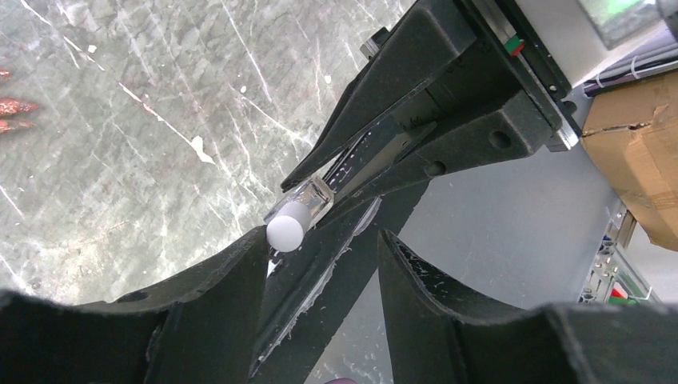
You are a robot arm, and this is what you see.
Q: Which lateral direction decreases the gripper's distance from the white cap at pixel x=290, y=223?
A: left
Q: Going from the small bottle at pixel x=305, y=204 to the white cap at pixel x=290, y=223, what are the camera-frame left/right, up/down and forward/back distances?
A: left 0.4 centimetres, down 0.7 centimetres and back 2.2 centimetres
